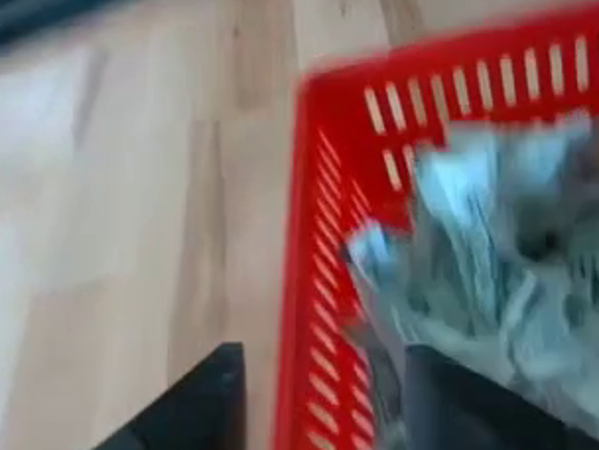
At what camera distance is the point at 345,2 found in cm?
32.8

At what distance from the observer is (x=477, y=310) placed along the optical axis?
153 millimetres

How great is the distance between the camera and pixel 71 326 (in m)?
0.26

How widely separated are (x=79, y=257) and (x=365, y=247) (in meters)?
0.17

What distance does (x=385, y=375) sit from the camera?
0.17m

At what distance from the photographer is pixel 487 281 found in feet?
0.50

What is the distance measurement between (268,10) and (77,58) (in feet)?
0.42

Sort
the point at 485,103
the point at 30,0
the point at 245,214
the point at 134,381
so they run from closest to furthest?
the point at 485,103, the point at 134,381, the point at 245,214, the point at 30,0

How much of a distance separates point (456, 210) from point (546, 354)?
0.128ft

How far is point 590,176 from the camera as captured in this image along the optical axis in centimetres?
18.4

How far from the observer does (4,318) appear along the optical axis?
0.28 metres

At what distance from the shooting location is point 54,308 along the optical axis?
10.59 inches

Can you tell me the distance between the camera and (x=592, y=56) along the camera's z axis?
0.20 meters

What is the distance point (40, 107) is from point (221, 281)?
0.660 ft

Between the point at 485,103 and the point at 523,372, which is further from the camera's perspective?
the point at 485,103

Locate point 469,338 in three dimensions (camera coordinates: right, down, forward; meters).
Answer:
(0.040, 0.027, 0.150)

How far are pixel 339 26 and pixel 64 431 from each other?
0.729ft

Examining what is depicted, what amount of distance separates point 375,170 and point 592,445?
16.1 centimetres

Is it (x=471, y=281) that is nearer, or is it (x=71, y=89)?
(x=471, y=281)

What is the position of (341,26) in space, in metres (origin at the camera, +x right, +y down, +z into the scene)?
(0.020, -0.096, 0.318)

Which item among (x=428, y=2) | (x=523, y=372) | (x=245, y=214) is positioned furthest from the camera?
(x=428, y=2)

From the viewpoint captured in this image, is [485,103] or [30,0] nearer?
[485,103]

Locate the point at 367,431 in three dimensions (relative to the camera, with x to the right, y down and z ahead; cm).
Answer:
(1.8, 5.5, 16.9)
